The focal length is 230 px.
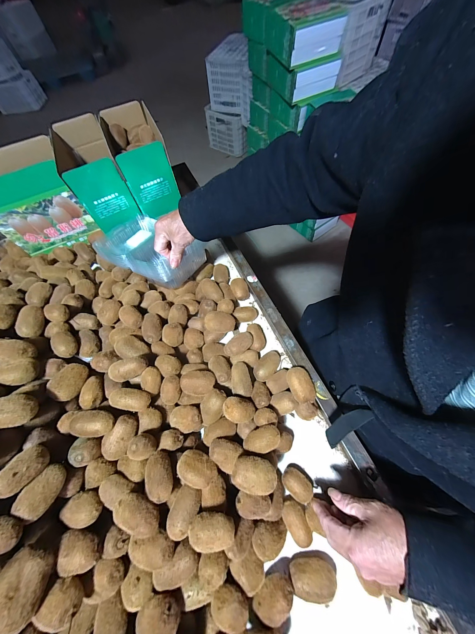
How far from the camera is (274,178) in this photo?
35.7cm

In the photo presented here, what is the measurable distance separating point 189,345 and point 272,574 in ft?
1.326

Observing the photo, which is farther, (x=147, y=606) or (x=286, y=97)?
(x=286, y=97)

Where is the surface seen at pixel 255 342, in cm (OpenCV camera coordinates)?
(4.0, 5.6, 50.5)

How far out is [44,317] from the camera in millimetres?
489

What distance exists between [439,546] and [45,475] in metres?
0.497

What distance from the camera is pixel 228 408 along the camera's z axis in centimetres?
39.5

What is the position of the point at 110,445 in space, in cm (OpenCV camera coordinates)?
(-20.8, 20.9, 37.1)

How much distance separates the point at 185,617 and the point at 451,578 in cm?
34.0

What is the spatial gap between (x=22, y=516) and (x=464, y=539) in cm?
52.1

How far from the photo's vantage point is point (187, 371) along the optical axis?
0.455m

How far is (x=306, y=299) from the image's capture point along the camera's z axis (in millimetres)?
1437

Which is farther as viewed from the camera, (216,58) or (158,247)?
(216,58)

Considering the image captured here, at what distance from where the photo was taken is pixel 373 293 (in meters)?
0.226

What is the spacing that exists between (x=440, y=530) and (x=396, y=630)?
24.5cm

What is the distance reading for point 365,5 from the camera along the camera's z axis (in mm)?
1066

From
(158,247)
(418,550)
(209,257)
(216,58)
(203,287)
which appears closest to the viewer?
(418,550)

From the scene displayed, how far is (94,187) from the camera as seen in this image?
0.572m

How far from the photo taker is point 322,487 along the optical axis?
1.341 feet

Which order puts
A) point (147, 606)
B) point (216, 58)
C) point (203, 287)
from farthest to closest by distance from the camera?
point (216, 58) → point (203, 287) → point (147, 606)

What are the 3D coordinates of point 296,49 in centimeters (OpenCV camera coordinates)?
(22.7, -103.4, 88.0)

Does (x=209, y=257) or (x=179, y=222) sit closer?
(x=179, y=222)

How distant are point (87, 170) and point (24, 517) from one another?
0.659m
